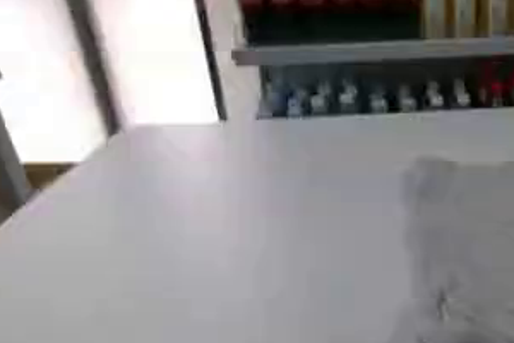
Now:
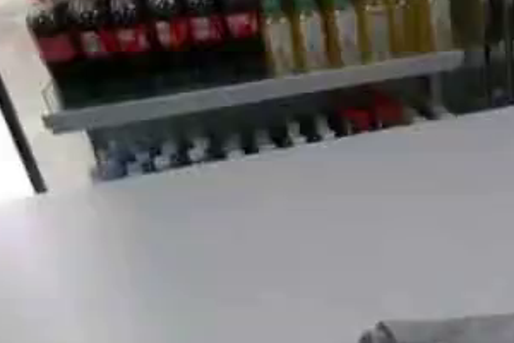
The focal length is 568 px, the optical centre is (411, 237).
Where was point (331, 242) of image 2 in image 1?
[446, 190]
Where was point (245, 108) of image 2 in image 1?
[394, 64]
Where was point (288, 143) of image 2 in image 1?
[426, 100]
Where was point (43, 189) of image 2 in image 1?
[223, 115]
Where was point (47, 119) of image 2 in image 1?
[233, 52]
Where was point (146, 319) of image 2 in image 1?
[317, 218]
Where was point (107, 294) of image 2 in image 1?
[291, 198]
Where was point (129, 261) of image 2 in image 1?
[305, 179]
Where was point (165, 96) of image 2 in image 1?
[329, 45]
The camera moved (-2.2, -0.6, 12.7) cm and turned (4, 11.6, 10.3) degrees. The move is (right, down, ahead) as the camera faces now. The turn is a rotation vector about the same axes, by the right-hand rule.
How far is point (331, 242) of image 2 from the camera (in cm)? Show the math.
Match in image 1: (446, 190)
Lens distortion: small
Corrected for the turn = (446, 190) rotated by (-4, -11.6, -10.3) degrees = (326, 234)
Parallax in y = 234 - 242 = -8 px, too small to triangulate
Depth by eye: about 35.3 cm
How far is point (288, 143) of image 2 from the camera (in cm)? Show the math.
Match in image 1: (426, 100)
Lens distortion: small
Corrected for the turn = (426, 100) rotated by (-4, -11.6, -10.3) degrees = (290, 149)
Parallax in y = 149 - 143 = 6 px, too small to triangulate
Depth by eye: about 133.1 cm
